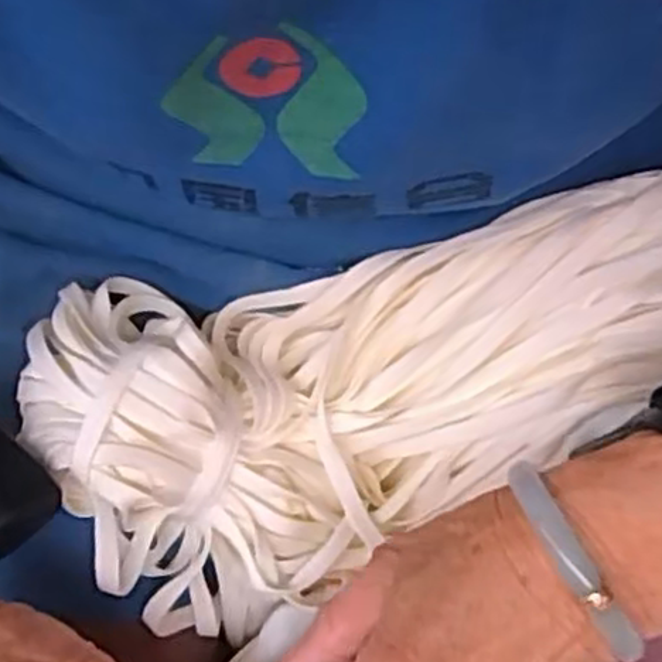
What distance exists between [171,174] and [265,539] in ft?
0.480

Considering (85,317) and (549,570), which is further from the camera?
(85,317)

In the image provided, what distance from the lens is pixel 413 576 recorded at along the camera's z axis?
11.19 inches

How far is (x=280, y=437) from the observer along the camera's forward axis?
1.212 ft

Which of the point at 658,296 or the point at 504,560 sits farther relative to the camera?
the point at 658,296

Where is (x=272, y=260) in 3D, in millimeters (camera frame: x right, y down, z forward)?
(-24, -29, 380)

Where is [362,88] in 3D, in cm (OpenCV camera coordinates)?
(1.0, -7.5, 28.0)

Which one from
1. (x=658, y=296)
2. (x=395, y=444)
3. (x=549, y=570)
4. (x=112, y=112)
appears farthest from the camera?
(x=395, y=444)

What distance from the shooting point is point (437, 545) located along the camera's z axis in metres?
0.288

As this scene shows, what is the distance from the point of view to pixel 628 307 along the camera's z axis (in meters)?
0.346

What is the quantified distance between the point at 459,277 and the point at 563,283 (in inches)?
1.56

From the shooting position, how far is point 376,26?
0.256m

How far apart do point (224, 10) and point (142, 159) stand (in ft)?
0.281

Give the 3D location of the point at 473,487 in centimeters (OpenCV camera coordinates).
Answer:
(5.6, 6.2, 36.7)

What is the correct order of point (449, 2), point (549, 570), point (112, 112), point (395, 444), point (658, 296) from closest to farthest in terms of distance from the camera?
point (449, 2), point (549, 570), point (112, 112), point (658, 296), point (395, 444)

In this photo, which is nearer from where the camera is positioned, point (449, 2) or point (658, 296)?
point (449, 2)

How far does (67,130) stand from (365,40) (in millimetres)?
123

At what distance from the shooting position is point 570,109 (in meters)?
0.289

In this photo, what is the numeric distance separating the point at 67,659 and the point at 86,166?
18.1 cm

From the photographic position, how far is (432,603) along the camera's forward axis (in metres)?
0.275

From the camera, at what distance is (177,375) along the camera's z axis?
35.0cm

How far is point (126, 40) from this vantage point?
0.868 feet

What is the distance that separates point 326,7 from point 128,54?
0.202ft
